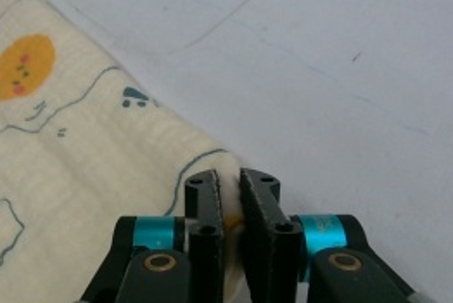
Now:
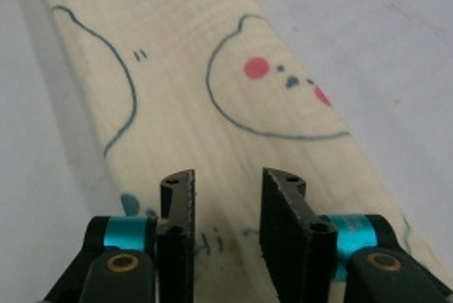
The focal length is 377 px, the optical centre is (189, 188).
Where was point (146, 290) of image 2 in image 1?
on the gripper
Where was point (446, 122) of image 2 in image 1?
[155, 141]
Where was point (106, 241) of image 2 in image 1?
on the gripper
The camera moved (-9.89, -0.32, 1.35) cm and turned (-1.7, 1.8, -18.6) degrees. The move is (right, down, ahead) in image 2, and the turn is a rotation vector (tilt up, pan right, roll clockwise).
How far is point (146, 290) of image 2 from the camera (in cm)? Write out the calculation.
Same point in image 1: it moves with the camera, so can't triangulate
Depth by eye ≈ 6.0 cm
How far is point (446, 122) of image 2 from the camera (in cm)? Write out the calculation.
Same point in image 1: (155, 141)
Lens distortion: small
Without the rotation = (155, 141) rotated by (1.7, -1.8, 18.6) degrees = (162, 119)
Parallax in x = 162 − 446 = -284 px
Pixels from centre = 162 − 189 = -27 px
Depth = (focal length × move right − pixels from centre × move ahead) ÷ parallax = (377 × (-9.89) − (-27) × 1.35) ÷ (-284) = (-3728.53 − (-36.45)) ÷ (-284) = -3692.08 ÷ (-284) = 13.0 cm
